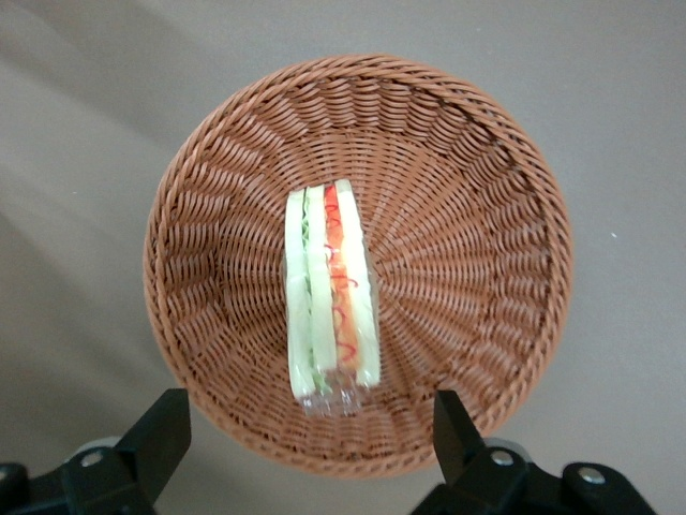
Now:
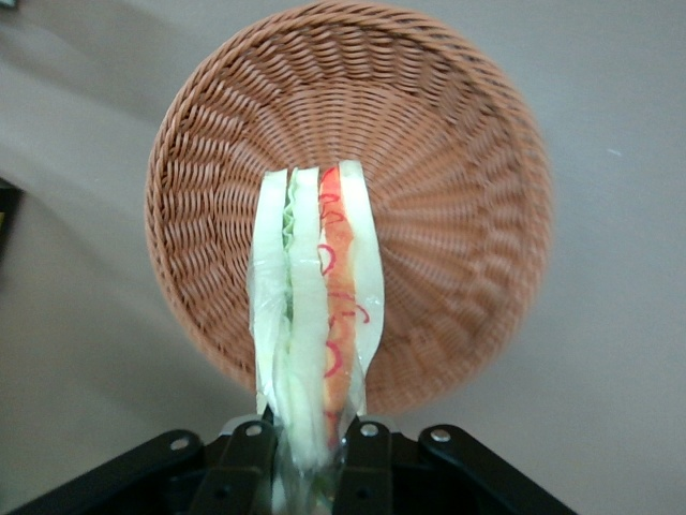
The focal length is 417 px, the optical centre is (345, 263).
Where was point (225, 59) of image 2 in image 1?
[264, 95]
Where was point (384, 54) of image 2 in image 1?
[425, 115]
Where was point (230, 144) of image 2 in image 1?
[245, 177]
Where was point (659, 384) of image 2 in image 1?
[626, 446]
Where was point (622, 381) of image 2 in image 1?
[595, 442]
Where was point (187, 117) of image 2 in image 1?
[209, 147]
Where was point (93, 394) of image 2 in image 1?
[35, 436]
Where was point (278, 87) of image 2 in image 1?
[306, 127]
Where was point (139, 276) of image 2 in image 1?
[114, 305]
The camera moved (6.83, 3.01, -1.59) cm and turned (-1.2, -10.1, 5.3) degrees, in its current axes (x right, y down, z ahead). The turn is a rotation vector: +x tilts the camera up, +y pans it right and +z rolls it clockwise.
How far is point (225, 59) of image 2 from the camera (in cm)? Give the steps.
Match in image 1: (264, 95)
Lens distortion: small
With the camera's turn undone = (264, 95) rotated by (1.2, 10.1, -5.3) degrees = (323, 93)
Shift in x = 323 - 225 = 98 px
Pixels from centre = 323 - 345 = -22 px
Depth = (focal length * move right - pixels from centre * move ahead) / shift = (417 * 6.83 - (-22) * (-1.59)) / 98 = (2848.11 - 34.98) / 98 = 2813.13 / 98 = 28.7 cm
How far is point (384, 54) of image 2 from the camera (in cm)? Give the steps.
Match in image 1: (425, 115)
Lens distortion: small
With the camera's turn undone = (425, 115) rotated by (1.2, 10.1, -5.3) degrees = (490, 87)
Shift in x = 490 - 384 = 106 px
Pixels from centre = 490 - 345 = 145 px
Depth = (focal length * move right - pixels from centre * move ahead) / shift = (417 * 6.83 - 145 * (-1.59)) / 106 = (2848.11 - (-230.55)) / 106 = 3078.66 / 106 = 29.0 cm
